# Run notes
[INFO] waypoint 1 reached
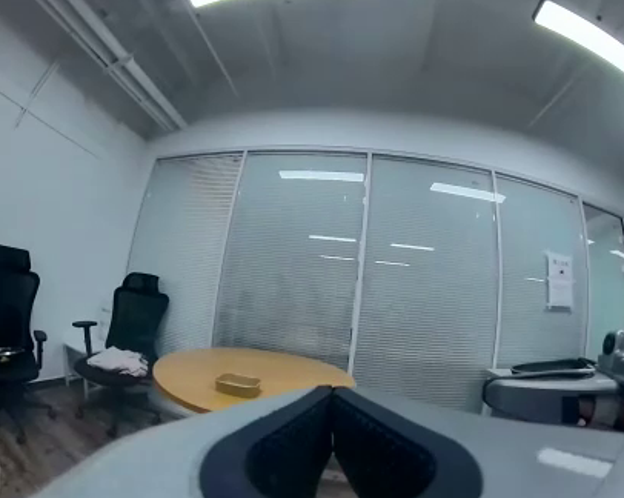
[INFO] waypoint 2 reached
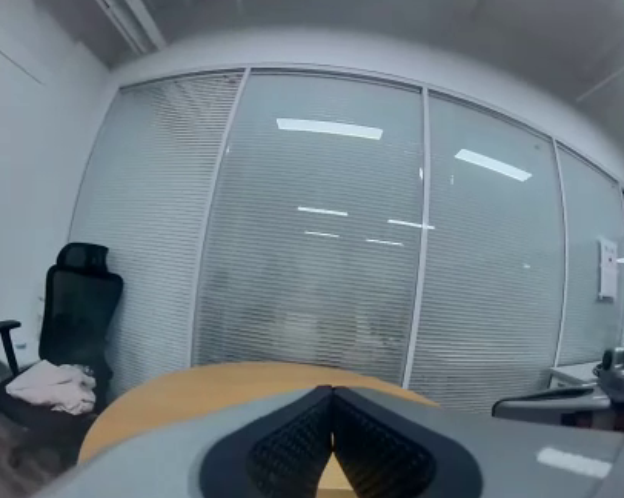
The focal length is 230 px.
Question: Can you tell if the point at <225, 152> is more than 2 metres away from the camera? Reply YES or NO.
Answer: NO

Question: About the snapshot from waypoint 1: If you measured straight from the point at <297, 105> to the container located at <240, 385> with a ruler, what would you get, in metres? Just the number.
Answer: 2.37

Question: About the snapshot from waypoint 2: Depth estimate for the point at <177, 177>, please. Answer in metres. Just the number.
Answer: 1.21

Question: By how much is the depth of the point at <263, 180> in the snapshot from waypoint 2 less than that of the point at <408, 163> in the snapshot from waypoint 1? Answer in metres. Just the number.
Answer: 0.63

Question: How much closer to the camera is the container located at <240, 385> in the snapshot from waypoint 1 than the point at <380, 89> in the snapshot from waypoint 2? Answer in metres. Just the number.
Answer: 0.43

